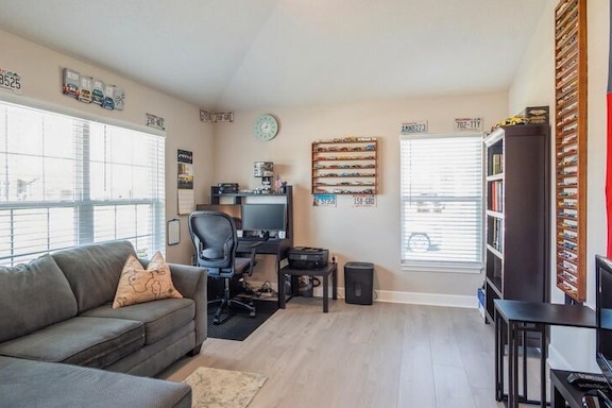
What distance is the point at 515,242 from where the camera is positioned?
2726mm

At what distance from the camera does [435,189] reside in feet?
13.0

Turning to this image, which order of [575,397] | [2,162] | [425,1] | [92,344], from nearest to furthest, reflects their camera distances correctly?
[575,397] → [92,344] → [2,162] → [425,1]

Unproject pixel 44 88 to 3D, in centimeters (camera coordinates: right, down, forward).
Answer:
(-187, -82, 254)

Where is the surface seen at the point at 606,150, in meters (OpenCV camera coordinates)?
(1.59, -0.29, 1.87)

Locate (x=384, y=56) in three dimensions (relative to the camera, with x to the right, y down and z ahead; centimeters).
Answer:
(76, -143, 342)

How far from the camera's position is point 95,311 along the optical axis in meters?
2.35

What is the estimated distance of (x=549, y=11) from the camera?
2678 millimetres

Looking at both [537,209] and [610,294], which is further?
[537,209]

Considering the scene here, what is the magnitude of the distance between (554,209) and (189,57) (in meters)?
3.30

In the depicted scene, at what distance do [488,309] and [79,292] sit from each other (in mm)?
3411

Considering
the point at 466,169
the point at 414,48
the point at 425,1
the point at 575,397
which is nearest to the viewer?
the point at 575,397

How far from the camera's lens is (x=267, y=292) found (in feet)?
14.5

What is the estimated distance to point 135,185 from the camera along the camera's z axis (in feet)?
11.2

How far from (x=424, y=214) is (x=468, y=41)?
1.79 m

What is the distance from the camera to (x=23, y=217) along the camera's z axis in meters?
2.45

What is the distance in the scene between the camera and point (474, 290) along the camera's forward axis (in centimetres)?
388

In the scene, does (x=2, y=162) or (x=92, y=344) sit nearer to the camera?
(x=92, y=344)

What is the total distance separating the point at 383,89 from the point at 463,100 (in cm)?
89

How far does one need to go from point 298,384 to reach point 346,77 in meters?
2.94

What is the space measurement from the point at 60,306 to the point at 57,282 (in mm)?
158

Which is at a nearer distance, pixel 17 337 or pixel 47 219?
pixel 17 337

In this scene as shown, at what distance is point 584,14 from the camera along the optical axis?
209 cm
